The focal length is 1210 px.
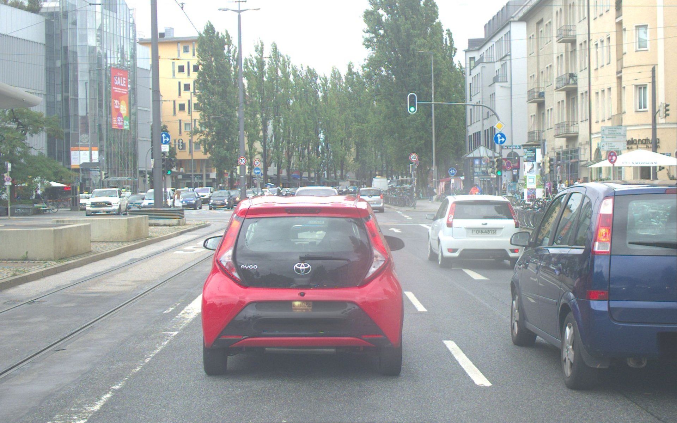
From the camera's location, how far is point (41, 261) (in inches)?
933

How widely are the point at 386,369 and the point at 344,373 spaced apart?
0.40 metres

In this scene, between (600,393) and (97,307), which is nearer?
(600,393)

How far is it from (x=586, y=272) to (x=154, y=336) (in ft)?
17.9

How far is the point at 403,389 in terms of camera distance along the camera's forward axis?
9142 mm

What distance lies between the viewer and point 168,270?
22.6 metres

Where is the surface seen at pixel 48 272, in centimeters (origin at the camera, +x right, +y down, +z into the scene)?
(-495, 112, 2080)

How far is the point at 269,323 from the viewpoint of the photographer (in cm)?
908

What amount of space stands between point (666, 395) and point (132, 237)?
82.0ft

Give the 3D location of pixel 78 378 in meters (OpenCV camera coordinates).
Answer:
(-2.04, 1.35, 9.56)

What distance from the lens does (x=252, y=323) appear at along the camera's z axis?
9.03 metres

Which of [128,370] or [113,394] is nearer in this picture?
[113,394]

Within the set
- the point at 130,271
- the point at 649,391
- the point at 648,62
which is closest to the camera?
the point at 649,391

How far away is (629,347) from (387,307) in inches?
70.5

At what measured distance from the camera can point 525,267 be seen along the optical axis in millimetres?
23356

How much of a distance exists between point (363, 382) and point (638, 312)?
7.50 feet

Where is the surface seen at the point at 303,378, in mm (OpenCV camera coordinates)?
(-255, 1339, 9497)

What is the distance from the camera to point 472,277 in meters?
21.2

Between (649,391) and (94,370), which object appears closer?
(649,391)

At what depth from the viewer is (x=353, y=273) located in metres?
9.09

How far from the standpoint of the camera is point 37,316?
14.5 meters

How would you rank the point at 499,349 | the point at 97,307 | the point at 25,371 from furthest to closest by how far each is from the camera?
the point at 97,307 → the point at 499,349 → the point at 25,371

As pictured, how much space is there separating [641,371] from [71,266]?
50.4 ft
